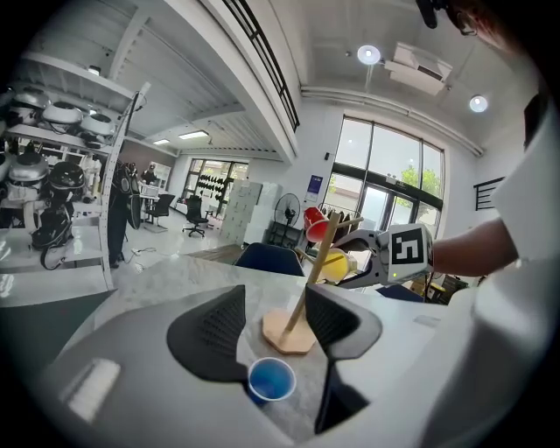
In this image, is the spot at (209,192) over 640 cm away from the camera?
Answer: No
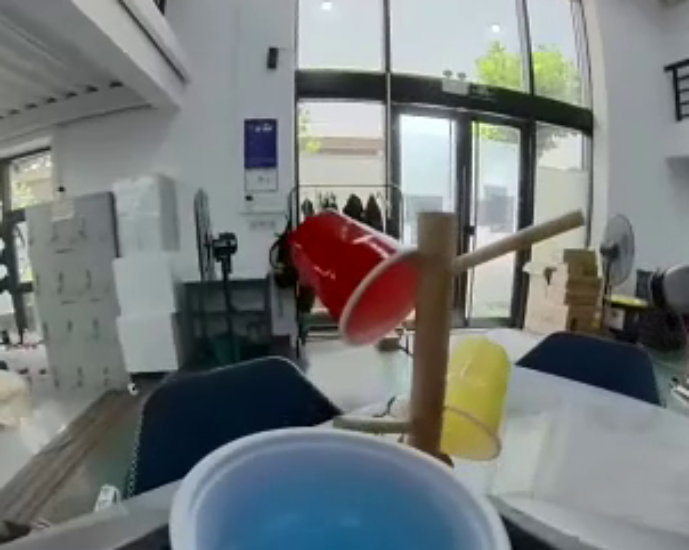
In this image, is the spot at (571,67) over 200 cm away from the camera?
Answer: Yes
